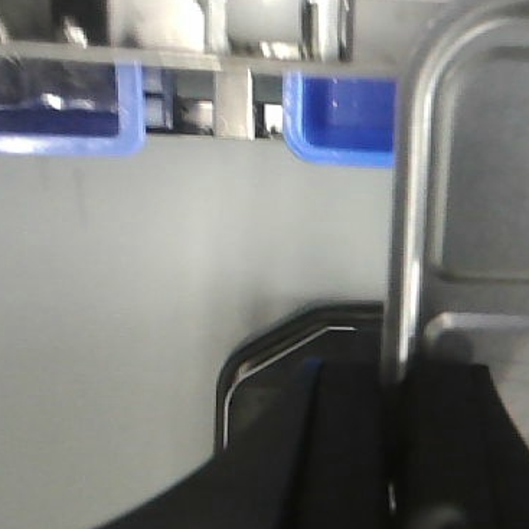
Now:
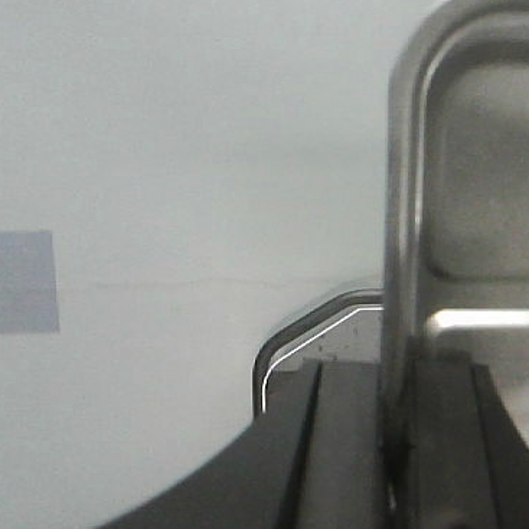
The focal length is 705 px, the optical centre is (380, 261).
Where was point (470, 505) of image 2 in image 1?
on the gripper
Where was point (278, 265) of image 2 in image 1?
[250, 278]
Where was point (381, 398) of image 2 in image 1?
on the gripper
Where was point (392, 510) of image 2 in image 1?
on the gripper
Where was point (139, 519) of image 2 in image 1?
on the gripper
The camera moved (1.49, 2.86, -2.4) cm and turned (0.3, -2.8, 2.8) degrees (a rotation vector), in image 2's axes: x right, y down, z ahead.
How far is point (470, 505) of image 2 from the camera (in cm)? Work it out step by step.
In image 1: it moves with the camera, so can't triangulate
Estimated depth ≈ 8.6 cm
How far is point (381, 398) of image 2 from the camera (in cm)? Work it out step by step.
In image 1: it moves with the camera, so can't triangulate
Estimated depth ≈ 11.7 cm
